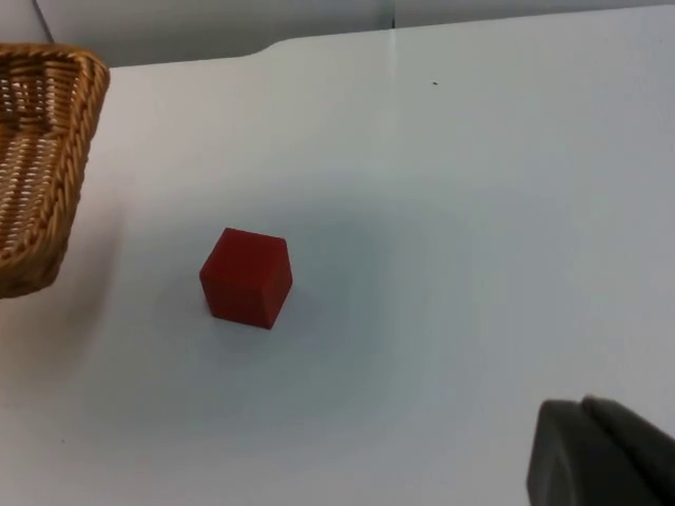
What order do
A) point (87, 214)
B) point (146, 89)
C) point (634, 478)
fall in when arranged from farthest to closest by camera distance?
point (146, 89) > point (87, 214) > point (634, 478)

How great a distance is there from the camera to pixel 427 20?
784mm

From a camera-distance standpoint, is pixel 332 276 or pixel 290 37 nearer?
pixel 332 276

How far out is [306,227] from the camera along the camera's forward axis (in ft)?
1.823

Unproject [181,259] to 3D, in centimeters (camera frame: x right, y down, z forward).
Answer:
(-13.0, -1.0, 54.0)

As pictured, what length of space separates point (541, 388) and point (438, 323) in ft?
0.281

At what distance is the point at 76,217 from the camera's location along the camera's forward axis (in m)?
0.584

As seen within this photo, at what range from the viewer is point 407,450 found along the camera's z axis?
415mm

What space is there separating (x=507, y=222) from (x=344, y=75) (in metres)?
0.274

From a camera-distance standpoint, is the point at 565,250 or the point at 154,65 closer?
the point at 565,250

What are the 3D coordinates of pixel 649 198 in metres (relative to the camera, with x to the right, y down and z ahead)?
(0.264, -0.061, 0.547)

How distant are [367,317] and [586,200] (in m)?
0.221

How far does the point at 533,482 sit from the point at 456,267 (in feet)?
1.307

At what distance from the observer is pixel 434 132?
62.8 cm

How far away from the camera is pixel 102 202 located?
1.953ft

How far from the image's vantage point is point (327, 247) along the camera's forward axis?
0.538 m

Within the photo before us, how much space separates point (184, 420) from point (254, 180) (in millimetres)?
247

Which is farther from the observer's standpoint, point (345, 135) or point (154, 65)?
point (154, 65)

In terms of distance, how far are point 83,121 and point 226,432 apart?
0.748 feet

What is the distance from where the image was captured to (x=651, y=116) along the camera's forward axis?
618 millimetres

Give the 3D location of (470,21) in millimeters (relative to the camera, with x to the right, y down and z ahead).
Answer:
(163, -304, 787)

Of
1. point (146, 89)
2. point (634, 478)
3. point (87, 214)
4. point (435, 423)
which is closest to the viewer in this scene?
point (634, 478)

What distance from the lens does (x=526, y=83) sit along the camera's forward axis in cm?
66.8
